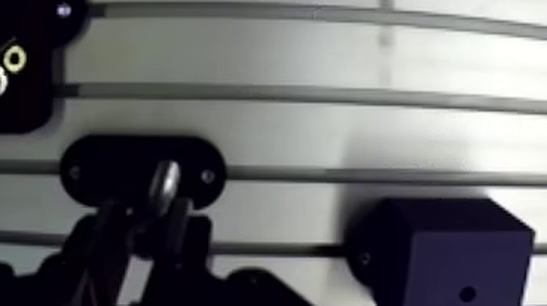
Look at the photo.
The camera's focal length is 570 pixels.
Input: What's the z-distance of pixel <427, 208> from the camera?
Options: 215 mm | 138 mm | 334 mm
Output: 334 mm
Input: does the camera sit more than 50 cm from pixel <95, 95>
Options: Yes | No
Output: No
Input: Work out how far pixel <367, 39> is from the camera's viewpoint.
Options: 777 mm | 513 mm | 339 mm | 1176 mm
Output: 339 mm
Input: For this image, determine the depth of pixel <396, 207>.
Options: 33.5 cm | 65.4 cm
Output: 33.5 cm
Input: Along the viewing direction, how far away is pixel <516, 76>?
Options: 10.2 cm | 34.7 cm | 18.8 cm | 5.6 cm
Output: 34.7 cm
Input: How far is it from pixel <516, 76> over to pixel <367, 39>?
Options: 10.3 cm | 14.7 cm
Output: 10.3 cm
